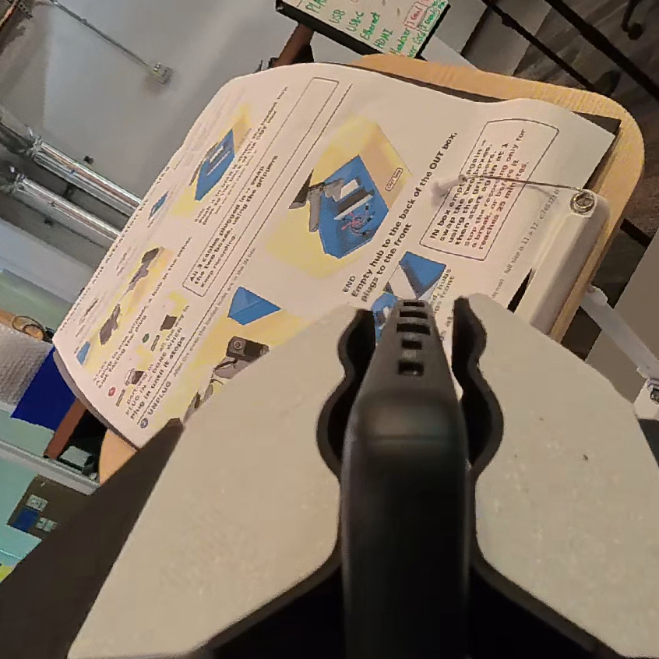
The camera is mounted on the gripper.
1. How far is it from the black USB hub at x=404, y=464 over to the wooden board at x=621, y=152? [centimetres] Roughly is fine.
32 cm.
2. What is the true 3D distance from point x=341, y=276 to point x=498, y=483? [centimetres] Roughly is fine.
30 cm.
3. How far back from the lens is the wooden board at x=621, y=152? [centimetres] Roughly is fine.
32 cm.
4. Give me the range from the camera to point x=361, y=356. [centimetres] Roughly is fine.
12 cm.
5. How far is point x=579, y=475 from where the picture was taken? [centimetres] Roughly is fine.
8 cm.
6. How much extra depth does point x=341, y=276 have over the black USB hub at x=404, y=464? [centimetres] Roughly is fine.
31 cm.
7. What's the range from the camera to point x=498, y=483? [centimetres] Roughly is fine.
8 cm.
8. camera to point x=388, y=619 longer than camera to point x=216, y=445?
No.
